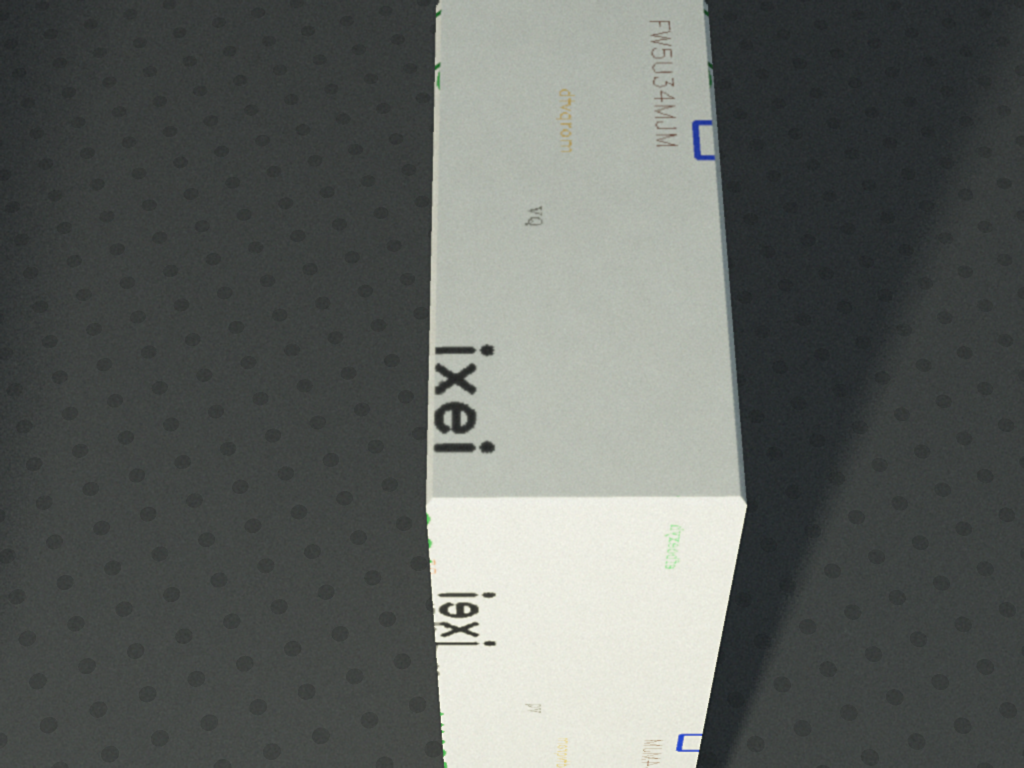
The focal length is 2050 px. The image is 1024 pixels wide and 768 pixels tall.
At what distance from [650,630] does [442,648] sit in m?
0.030

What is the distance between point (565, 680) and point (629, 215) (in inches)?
2.80

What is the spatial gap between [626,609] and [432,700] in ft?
0.492

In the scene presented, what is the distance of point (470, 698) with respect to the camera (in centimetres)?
31.1

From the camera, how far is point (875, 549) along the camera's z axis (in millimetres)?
448

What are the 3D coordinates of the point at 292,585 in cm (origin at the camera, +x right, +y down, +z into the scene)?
(-4.7, 4.4, 44.3)

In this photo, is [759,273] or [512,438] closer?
[512,438]

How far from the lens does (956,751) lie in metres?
0.422

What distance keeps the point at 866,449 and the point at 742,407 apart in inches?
1.16

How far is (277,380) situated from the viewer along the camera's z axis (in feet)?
1.549

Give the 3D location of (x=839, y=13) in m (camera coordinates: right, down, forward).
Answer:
(0.086, -0.097, 0.535)

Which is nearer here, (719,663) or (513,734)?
(513,734)

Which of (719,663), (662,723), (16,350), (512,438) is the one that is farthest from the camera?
(16,350)

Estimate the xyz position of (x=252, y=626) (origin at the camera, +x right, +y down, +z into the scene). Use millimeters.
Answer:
(-55, 52, 438)

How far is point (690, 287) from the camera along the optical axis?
0.280 metres

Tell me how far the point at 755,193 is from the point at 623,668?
22.3 centimetres

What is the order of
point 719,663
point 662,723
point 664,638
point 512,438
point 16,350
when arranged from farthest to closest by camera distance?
1. point 16,350
2. point 719,663
3. point 662,723
4. point 664,638
5. point 512,438

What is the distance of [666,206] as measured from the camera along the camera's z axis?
0.287 metres

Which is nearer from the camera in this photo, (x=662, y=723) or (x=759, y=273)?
(x=662, y=723)

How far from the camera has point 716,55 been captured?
527 millimetres

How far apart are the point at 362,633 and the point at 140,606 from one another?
0.048m

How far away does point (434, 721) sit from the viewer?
0.426m

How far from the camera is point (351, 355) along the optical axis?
476 mm
